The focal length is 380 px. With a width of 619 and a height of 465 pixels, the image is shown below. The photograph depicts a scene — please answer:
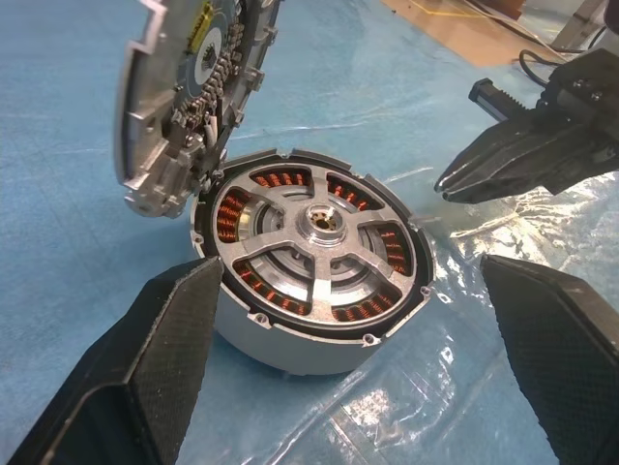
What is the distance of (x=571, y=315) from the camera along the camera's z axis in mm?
69

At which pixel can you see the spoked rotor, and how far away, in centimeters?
[314,254], 13.6 centimeters

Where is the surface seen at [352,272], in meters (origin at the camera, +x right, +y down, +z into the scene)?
(0.015, 0.013, 0.139)

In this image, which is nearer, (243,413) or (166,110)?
(166,110)

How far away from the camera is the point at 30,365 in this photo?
114 millimetres

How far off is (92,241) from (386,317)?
11.5cm

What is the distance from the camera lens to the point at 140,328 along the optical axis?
0.06m

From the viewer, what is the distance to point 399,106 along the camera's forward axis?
0.33 meters

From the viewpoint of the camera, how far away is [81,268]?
0.14 m

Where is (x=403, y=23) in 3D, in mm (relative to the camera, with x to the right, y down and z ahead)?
(130, -297, 531)

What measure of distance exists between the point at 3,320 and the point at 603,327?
0.517 feet

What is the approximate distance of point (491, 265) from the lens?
3.76 inches

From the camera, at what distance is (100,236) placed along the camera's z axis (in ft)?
0.49

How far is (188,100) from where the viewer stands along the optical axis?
104mm

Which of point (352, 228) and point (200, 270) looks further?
point (352, 228)

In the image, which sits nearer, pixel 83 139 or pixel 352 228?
pixel 352 228

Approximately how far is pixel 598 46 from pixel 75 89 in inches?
10.50

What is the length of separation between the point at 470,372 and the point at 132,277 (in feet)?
0.48
